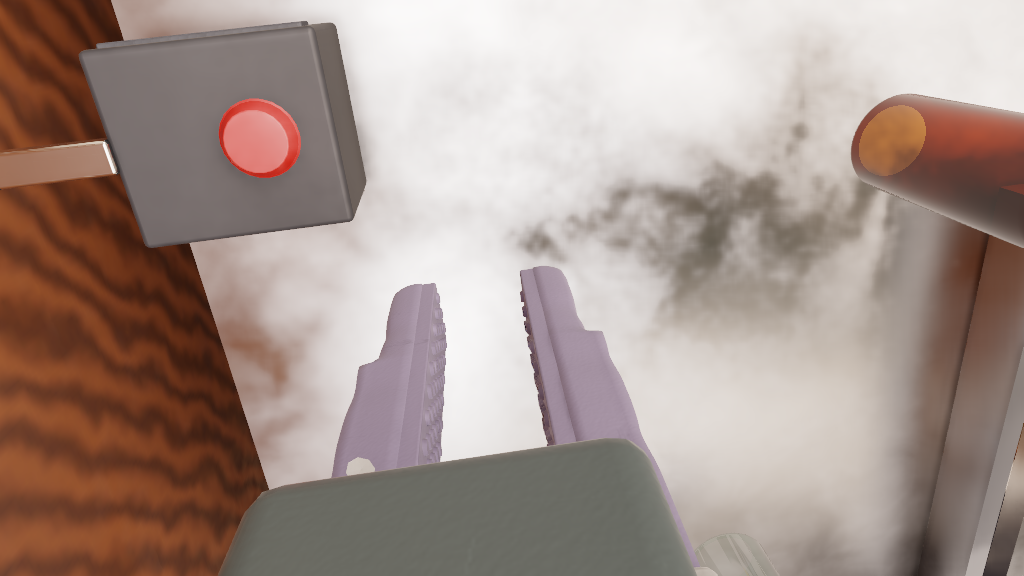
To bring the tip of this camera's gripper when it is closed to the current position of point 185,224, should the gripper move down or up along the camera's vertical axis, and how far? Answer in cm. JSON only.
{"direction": "up", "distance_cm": 3.4}

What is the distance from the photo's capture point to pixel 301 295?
1.333 feet

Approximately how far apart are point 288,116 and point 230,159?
0.108 feet

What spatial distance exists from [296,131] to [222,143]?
0.107 feet

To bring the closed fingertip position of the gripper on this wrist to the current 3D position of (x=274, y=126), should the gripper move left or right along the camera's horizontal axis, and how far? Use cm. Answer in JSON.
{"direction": "left", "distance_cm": 9.7}

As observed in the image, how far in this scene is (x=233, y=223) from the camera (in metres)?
0.309

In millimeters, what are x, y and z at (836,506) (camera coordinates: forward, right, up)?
(534, 268, -180)

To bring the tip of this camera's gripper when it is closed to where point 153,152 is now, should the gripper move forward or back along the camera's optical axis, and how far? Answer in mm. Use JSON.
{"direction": "forward", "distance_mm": 123}

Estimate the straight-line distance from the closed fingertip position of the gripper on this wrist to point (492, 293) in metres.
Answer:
0.253

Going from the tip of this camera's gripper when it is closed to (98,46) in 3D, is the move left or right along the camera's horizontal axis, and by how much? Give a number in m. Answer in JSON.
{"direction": "left", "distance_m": 0.170}

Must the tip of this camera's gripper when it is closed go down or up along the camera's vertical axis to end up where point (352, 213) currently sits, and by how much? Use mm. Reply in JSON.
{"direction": "up", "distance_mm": 41}

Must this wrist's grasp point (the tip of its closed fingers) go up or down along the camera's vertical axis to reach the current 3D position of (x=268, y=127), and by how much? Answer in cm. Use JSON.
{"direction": "up", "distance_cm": 7.5}

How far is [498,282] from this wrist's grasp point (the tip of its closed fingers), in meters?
0.250

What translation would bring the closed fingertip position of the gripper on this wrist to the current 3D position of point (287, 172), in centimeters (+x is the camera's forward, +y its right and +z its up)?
(13.4, -9.7, 5.8)

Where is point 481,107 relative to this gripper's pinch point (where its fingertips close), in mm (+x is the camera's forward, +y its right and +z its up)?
(205, -10, 109)

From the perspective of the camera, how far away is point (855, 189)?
1.384ft

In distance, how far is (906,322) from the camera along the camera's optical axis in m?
0.469

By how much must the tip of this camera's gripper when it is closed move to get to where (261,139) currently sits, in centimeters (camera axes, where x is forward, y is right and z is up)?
(11.9, -10.4, 7.0)

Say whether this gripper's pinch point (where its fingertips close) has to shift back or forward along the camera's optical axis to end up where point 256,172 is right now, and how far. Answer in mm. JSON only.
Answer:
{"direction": "forward", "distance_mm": 124}

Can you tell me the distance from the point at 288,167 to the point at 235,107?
0.033 m
